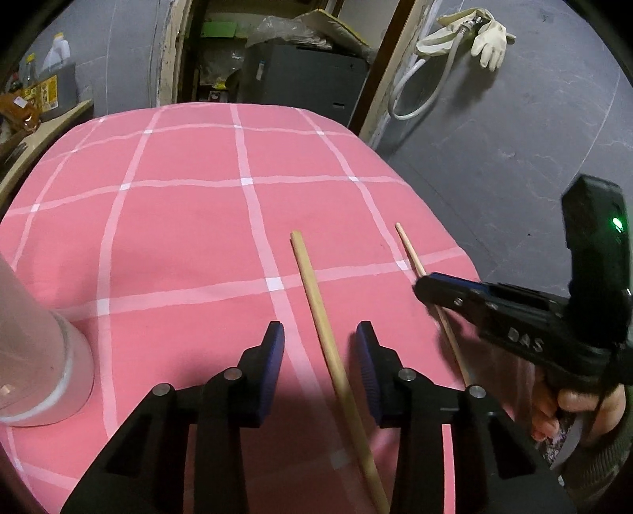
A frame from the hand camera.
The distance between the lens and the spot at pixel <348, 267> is 0.17 m.
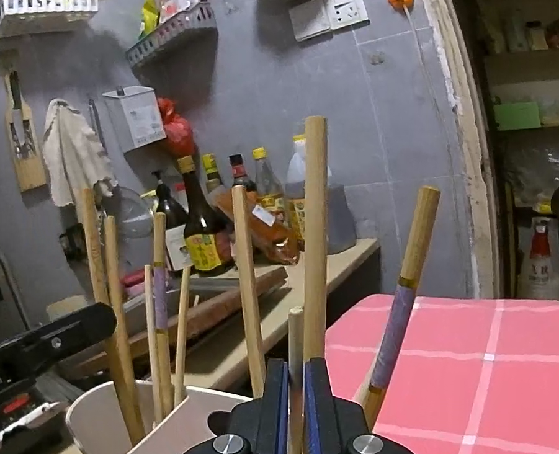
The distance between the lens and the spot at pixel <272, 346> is 0.50 m.
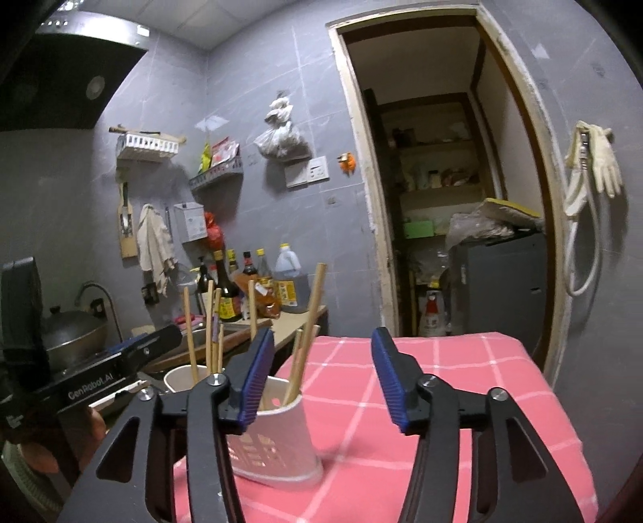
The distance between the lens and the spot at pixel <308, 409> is 0.33 m.
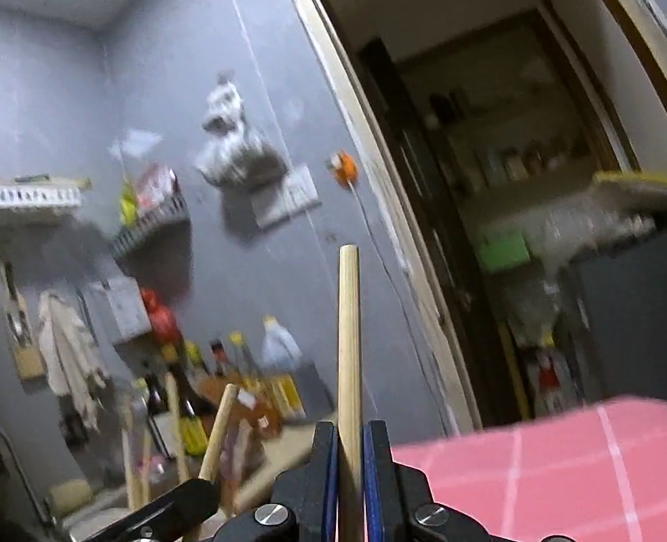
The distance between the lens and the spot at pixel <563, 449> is 0.35 m.
